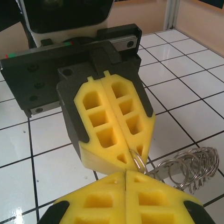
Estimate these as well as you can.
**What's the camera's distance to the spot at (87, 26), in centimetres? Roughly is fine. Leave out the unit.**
13

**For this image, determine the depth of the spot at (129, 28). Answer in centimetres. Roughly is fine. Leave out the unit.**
14

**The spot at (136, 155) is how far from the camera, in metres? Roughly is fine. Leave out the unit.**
0.11

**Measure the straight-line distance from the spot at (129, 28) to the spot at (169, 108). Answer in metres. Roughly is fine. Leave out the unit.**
0.31

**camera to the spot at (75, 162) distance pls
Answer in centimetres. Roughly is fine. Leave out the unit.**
34

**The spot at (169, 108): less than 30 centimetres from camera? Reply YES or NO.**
NO

